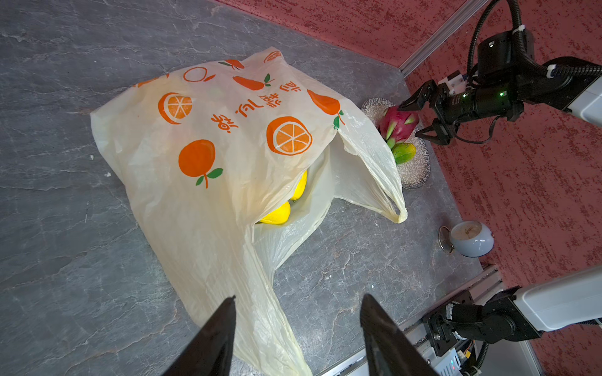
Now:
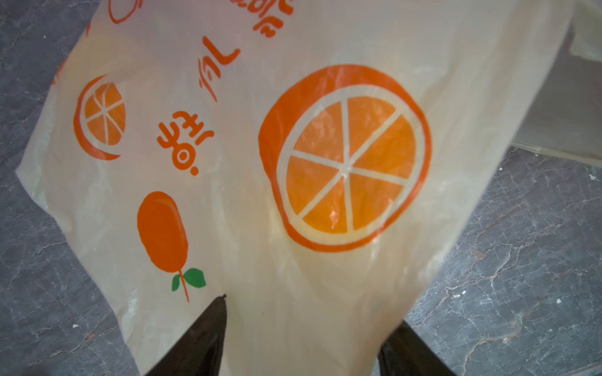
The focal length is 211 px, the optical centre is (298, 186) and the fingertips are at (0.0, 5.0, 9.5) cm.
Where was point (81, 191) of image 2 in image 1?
[147, 132]
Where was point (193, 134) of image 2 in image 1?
[228, 123]
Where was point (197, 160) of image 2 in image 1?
[230, 129]
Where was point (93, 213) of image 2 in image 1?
[153, 144]
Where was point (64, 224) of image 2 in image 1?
[120, 145]
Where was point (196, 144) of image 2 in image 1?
[229, 126]
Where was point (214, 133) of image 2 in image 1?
[238, 126]
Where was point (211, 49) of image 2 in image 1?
[251, 102]
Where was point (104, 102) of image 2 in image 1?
[181, 101]
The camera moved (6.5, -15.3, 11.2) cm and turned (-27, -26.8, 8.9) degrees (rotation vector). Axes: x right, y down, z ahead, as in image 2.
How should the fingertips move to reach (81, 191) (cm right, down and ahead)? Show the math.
In image 1: (147, 132)
Lens distortion: small
Corrected for the turn = (147, 132) rotated by (27, 26.8, -8.9) degrees = (236, 48)
Parallax in x = 236 - 81 = 155 px
Pixels from centre = 236 - 298 = -62 px
Depth = (focal length × move right - pixels from centre × move ahead) / parallax = (211 × 6.5 - (-62) × 11.2) / 155 = (1371.5 - (-694.4)) / 155 = 2065.9 / 155 = 13.3 cm
Right of the camera = (x - centre x) × depth / focal length = (81 - 298) × 13.3 / 211 = -13.7 cm
Down from the camera = (y - centre y) × depth / focal length = (191 - 186) × 13.3 / 211 = 0.3 cm
Offset = (right, down, depth) - fingertips = (-13.7, 0.3, 13.3) - (0.0, 5.0, 9.5) = (-13.7, -4.7, 3.8) cm
If I closed now, would that point be between the fingertips? no
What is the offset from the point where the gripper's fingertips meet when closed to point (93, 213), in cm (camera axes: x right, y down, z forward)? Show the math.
In image 1: (153, 144)
Lens distortion: small
Corrected for the turn = (153, 144) rotated by (27, 26.8, -8.9) degrees = (245, 59)
Parallax in y = 59 - 213 = -154 px
Pixels from centre = 59 - 186 = -127 px
Depth = (focal length × move down - pixels from centre × move ahead) / parallax = (211 × (-15.3) - (-127) × 11.2) / (-154) = (-3228.3 - (-1422.4)) / (-154) = -1805.9 / (-154) = 11.7 cm
Right of the camera = (x - centre x) × depth / focal length = (93 - 298) × 11.7 / 211 = -11.4 cm
Down from the camera = (y - centre y) × depth / focal length = (213 - 186) × 11.7 / 211 = 1.5 cm
Offset = (right, down, depth) - fingertips = (-11.4, 1.5, 11.7) - (0.0, 5.0, 9.5) = (-11.4, -3.5, 2.2) cm
If I closed now, would that point be between the fingertips? no
